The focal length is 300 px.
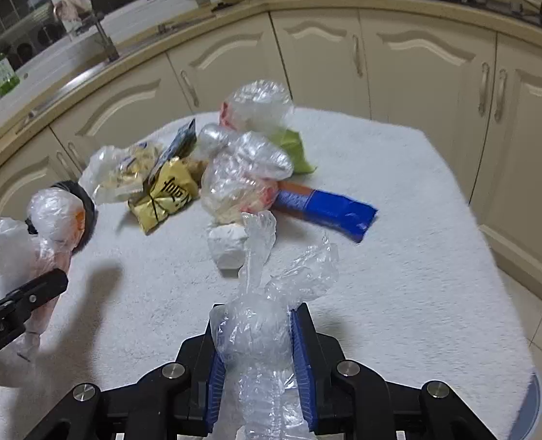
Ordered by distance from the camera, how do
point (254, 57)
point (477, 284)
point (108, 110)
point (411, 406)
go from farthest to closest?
point (254, 57)
point (108, 110)
point (477, 284)
point (411, 406)

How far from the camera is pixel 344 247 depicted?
0.205m

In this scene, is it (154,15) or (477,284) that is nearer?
(477,284)

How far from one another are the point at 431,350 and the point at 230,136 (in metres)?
0.196

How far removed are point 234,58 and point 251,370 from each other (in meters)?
1.044

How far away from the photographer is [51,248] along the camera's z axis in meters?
0.155

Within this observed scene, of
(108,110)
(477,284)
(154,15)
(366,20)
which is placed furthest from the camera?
(154,15)

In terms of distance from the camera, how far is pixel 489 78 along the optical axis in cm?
50.5

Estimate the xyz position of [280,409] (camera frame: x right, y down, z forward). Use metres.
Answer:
(0.004, 0.068, 0.092)

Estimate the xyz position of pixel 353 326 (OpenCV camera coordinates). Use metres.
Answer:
(0.049, 0.062, 0.164)

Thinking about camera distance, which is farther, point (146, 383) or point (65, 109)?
point (65, 109)

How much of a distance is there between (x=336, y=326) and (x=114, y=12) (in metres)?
1.552

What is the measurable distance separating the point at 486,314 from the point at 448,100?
0.718 metres

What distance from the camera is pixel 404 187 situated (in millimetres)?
224

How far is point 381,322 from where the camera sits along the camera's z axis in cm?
16.1

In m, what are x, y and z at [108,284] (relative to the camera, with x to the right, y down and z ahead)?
(-0.148, 0.057, 0.240)

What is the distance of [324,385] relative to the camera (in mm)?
72

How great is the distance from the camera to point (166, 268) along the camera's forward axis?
0.767ft

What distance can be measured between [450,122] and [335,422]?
0.850m

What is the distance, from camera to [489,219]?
0.750 m

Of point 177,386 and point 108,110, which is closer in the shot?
point 177,386

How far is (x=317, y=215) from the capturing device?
0.221 meters

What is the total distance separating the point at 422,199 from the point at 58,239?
0.859 ft
